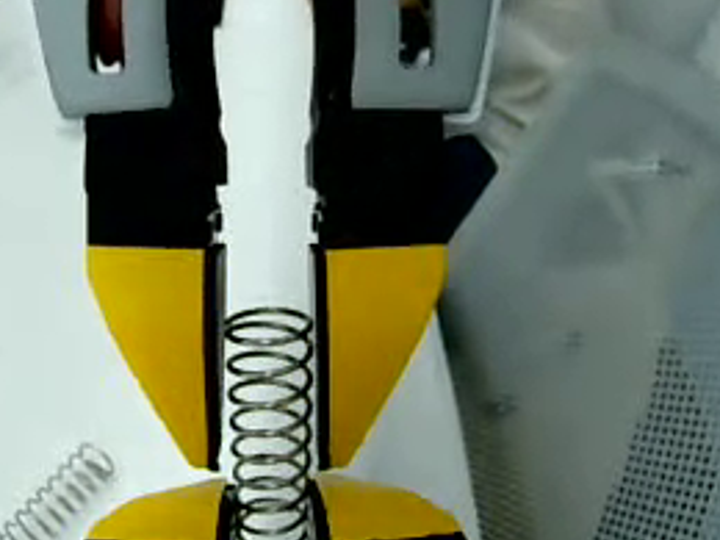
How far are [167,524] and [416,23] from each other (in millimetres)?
94

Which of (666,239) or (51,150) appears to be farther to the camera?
(51,150)

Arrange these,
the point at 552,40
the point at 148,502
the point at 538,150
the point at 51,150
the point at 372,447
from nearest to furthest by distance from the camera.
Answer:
the point at 148,502 < the point at 372,447 < the point at 538,150 < the point at 51,150 < the point at 552,40

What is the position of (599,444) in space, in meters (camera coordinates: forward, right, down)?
(0.218, 0.098, 0.071)

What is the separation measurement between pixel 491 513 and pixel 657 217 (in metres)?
0.139

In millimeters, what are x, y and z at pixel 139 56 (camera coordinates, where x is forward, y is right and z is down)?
(88, -36, -36)

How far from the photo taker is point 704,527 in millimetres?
164

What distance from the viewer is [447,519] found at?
9.1 centimetres

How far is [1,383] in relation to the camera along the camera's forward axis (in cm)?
22.7

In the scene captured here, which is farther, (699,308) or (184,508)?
(699,308)

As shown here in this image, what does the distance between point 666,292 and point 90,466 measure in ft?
0.773

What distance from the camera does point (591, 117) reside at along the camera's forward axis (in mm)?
260

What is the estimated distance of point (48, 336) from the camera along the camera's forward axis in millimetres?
256

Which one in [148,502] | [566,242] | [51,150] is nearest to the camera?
[148,502]

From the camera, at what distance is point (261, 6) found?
87.6cm

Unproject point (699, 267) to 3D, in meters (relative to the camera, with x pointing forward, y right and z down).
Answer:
(0.205, 0.135, 0.002)

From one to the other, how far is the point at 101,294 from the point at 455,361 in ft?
0.746

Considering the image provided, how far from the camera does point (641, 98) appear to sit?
237mm

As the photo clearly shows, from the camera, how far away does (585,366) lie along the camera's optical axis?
237mm

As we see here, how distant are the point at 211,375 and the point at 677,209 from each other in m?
0.200

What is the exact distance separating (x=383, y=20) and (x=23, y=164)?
0.395 metres

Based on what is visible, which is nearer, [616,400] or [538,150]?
[616,400]

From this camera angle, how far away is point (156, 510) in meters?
0.091
